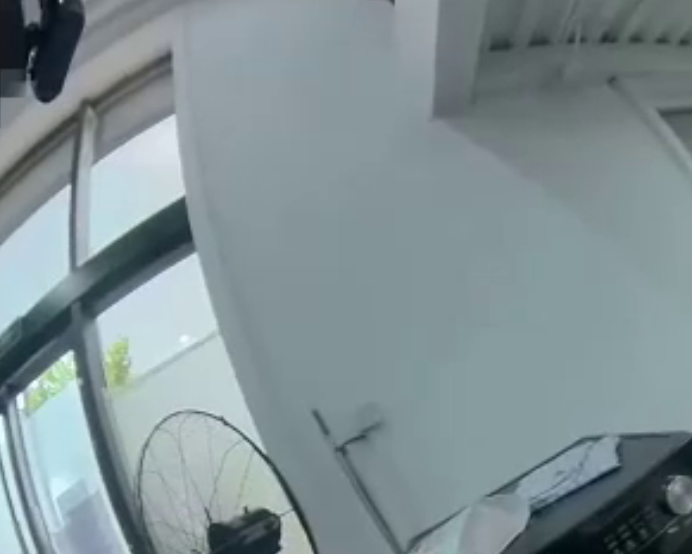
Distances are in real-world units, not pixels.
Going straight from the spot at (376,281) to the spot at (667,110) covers 2.25 m.
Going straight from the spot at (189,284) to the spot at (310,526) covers 1.40 m.
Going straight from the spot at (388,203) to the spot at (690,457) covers 1.38 m.
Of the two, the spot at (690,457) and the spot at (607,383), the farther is the spot at (607,383).
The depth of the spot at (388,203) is 1.54 m.
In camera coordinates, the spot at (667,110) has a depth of 1.76 m.
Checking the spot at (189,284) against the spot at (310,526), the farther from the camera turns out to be the spot at (189,284).
